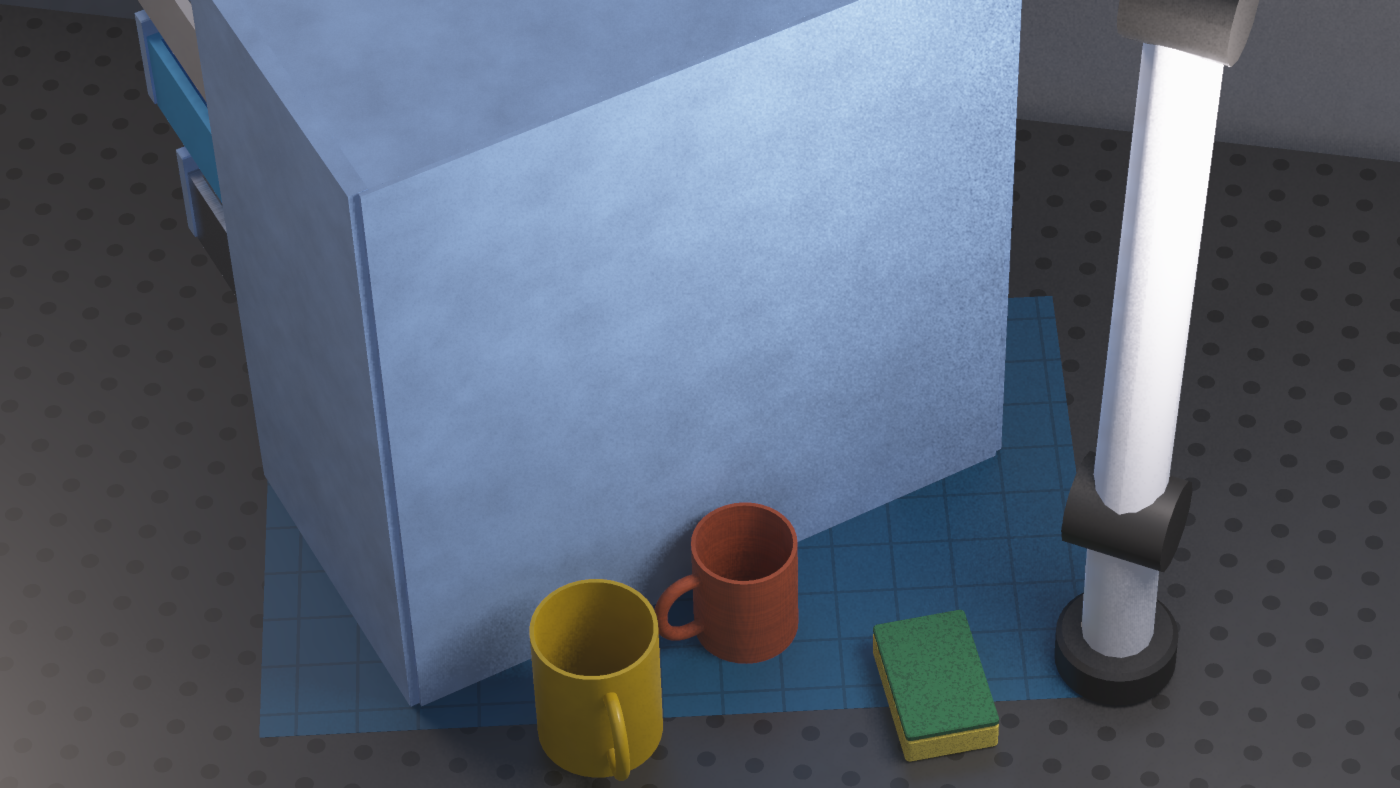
> Figure out whether the spot at <1392, 189> or the mug located at <597, 678> is nearer the camera.
mug located at <597, 678>
> how far away is the spot at <122, 747> from the camera in this shot
[meters] Digits only.
2.93
> Along the viewing direction, how far away is the sponge located at <935, 685>? [meters] Digits only.
2.92
> Is the spot at <376, 383> less than 2.2 metres away from where the picture was taken? Write 1 for yes and 0 for no.
0
> Let me know the depth of the spot at <1077, 560>. [meters] Digits only.
3.03
> How far from the camera would you say the spot at <961, 433> is? [meters] Digits only.
3.05
